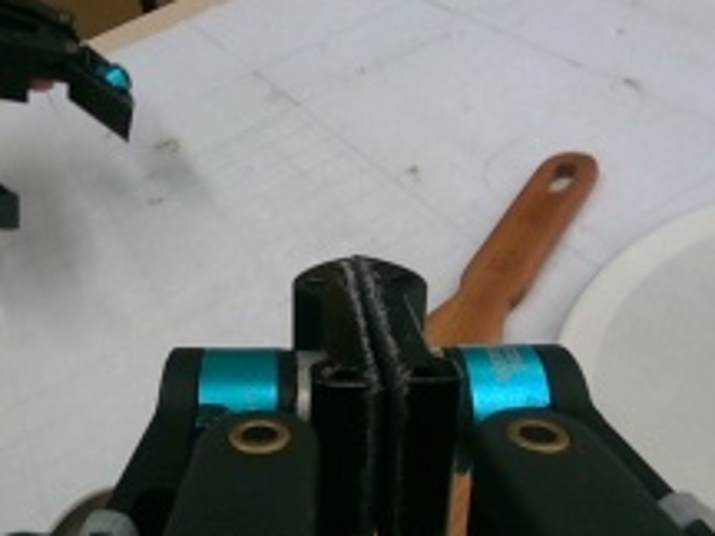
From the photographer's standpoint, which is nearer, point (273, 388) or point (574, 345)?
point (273, 388)

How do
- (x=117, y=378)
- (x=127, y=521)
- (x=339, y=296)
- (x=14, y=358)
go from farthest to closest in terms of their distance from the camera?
(x=14, y=358)
(x=117, y=378)
(x=339, y=296)
(x=127, y=521)

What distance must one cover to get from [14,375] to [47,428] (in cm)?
4.1

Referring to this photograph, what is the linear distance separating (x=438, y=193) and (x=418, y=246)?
3.7cm

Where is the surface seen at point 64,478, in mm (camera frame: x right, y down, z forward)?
(-109, 78, 254)

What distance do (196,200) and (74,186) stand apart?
0.293 feet

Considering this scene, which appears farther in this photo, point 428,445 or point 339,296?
point 339,296

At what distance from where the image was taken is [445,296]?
0.289 meters

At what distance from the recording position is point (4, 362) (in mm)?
307

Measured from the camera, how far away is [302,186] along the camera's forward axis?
363mm

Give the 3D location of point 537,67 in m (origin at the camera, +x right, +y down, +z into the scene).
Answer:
(0.096, -0.108, 0.405)

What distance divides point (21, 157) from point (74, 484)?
27.5 centimetres

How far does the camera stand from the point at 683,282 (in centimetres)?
25.7

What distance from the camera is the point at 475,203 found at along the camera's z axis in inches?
12.95

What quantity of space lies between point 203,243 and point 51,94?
25.6 centimetres

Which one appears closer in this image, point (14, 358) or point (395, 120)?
point (14, 358)

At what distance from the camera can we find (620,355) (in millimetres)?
239

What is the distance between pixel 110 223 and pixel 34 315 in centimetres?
6.9

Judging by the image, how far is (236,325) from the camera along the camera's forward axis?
0.297m

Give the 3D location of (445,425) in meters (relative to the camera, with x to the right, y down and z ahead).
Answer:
(0.009, 0.016, 0.076)

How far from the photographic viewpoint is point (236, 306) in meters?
0.307

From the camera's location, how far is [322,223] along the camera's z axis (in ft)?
1.112

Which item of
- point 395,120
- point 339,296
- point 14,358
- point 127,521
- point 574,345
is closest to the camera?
point 127,521
